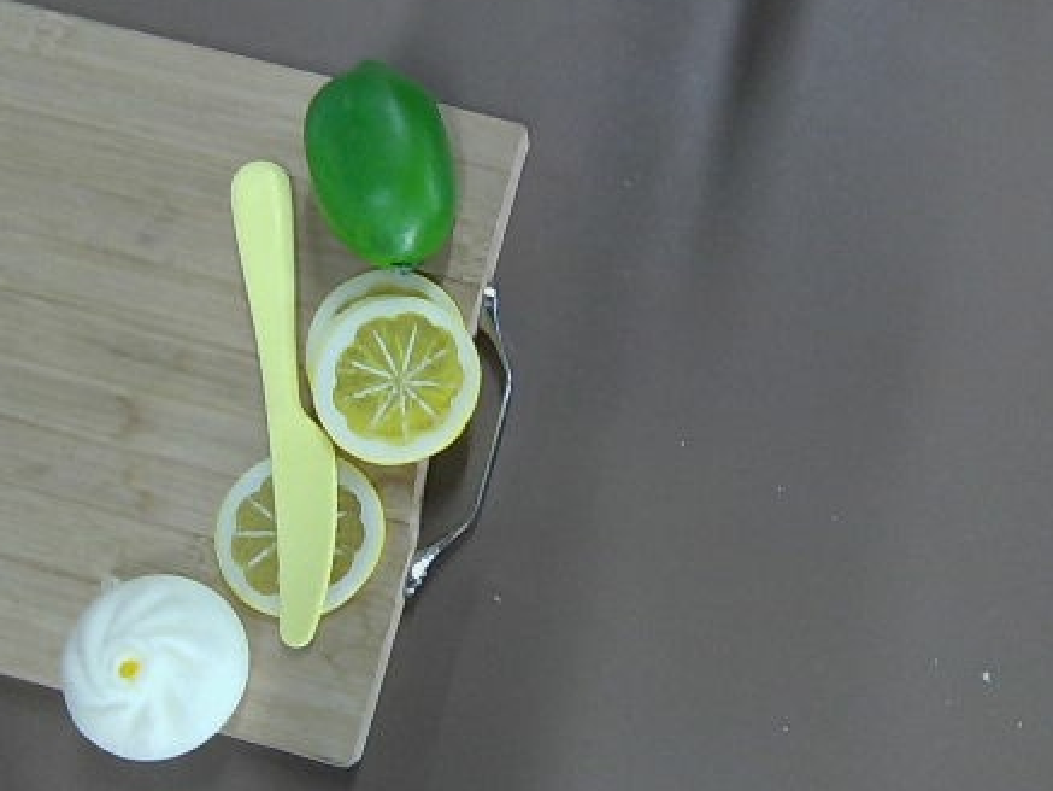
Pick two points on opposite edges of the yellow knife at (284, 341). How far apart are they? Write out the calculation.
Actual span ≈ 17.1 cm
Endpoints: (264, 163), (317, 630)
Span in the image = √((317 − 264)² + (630 − 163)²) = 470 px
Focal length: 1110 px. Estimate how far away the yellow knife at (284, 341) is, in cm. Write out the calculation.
Distance = focal length × actual span ÷ span in the image = 1110 × 17.1 ÷ 470 = 40.4 cm
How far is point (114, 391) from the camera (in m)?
0.41
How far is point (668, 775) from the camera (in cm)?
39.6
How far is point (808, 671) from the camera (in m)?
0.40
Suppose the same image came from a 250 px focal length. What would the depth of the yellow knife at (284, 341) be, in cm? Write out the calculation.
Distance = focal length × actual span ÷ span in the image = 250 × 17.1 ÷ 470 = 9.1 cm
